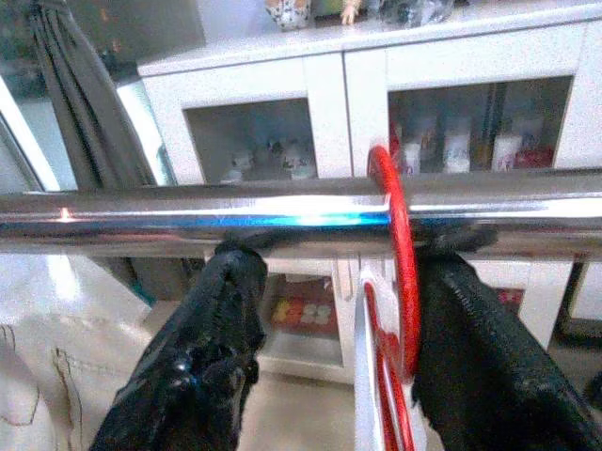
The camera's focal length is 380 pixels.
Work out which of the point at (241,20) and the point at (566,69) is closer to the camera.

The point at (566,69).

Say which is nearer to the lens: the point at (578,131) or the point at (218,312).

The point at (218,312).

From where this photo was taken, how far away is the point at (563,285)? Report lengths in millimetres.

651 millimeters.

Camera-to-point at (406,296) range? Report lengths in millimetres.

80 millimeters.

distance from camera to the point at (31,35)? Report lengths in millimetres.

940 millimeters.

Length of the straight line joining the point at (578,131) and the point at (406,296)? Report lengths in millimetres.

562 millimeters.

